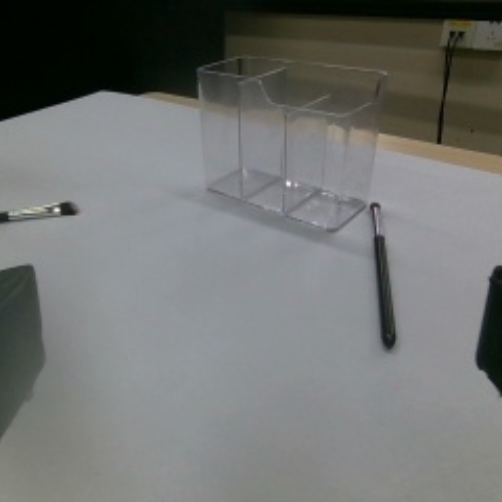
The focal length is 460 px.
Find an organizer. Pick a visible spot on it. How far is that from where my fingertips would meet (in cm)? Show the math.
Where the fingertips would meet: pixel (254, 276), depth: about 11.2 cm
Organizer: pixel (289, 109), depth: about 29.9 cm
Ahead = object depth - fingertip depth = 29.9 - 11.2 = 18.7 cm
Right of the fingertips: about 3.8 cm
Down from the fingertips: about -9.9 cm
Straight-line distance = sqrt(ahead^2 + right^2 + down^2) = sqrt(18.7^2 + 3.8^2 + (-9.9)^2) = 21.5 cm
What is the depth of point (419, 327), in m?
0.242
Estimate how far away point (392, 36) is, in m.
1.394
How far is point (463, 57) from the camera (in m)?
1.308
